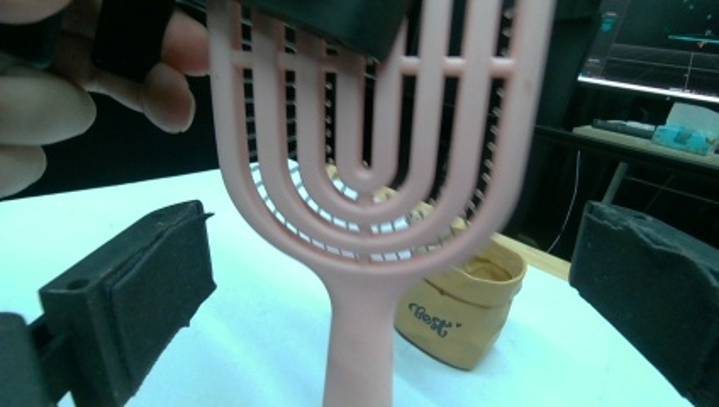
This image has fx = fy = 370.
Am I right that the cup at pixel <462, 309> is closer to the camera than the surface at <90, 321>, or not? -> Nope
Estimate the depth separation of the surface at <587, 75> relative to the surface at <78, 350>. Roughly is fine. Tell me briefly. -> Around 129 centimetres, I think.
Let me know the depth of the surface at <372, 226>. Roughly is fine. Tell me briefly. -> 8 centimetres, roughly.
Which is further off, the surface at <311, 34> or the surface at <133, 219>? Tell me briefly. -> The surface at <133, 219>, it's more distant.
